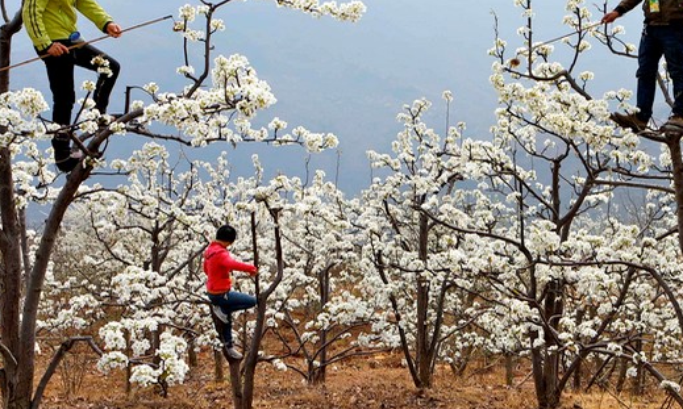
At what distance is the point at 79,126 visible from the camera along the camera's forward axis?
6081mm

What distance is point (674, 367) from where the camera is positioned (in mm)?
23337

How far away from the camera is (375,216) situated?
17.4 meters

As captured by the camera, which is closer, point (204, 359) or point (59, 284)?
point (59, 284)

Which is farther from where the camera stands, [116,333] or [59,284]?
[59,284]

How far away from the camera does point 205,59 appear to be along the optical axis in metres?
6.27

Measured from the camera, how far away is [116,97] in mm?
7166

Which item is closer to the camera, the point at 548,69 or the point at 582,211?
the point at 548,69

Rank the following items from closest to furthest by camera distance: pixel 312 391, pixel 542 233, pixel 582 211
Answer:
pixel 542 233 < pixel 582 211 < pixel 312 391

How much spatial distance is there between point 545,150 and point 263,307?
585 centimetres

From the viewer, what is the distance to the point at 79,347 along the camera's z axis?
30.8m

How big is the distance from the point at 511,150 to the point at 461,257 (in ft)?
7.80

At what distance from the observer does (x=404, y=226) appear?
18.1 metres

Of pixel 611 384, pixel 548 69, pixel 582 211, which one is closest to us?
pixel 548 69

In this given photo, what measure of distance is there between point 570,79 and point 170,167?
12706 mm

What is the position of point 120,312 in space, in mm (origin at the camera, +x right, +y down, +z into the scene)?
(-8575, 4160, 32274)

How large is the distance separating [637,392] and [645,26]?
16.1 meters

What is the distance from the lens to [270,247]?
76.9 feet

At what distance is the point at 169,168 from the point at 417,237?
245 inches

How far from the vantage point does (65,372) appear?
24855 millimetres

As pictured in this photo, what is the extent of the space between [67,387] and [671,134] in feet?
64.5

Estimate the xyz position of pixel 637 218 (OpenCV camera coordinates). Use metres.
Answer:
(9.06, 0.46, 22.99)

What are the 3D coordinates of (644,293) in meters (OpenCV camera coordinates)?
(6.83, 2.03, 17.08)
